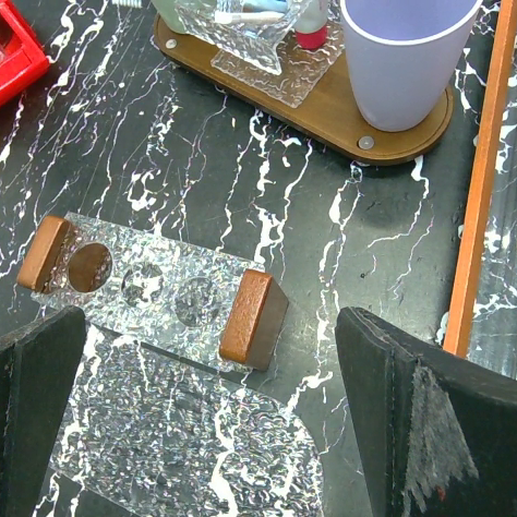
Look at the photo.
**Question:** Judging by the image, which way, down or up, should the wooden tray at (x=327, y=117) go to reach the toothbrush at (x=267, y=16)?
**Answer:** up

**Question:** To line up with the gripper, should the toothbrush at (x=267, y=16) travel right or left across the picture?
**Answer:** left

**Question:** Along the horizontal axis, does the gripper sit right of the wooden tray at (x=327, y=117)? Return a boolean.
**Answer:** false

